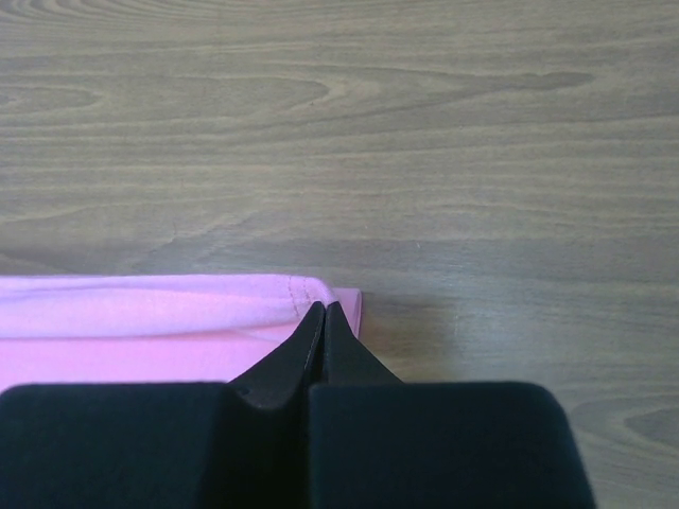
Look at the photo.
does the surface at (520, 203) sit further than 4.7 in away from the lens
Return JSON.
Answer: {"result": true}
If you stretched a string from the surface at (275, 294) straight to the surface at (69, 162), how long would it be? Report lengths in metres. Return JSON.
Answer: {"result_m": 0.166}
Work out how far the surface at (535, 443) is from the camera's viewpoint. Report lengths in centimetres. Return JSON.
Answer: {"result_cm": 3.1}
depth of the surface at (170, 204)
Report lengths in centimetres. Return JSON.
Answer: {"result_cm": 24.2}
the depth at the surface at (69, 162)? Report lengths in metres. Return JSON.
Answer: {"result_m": 0.262}
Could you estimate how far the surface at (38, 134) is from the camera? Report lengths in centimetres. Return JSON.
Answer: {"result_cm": 27.1}
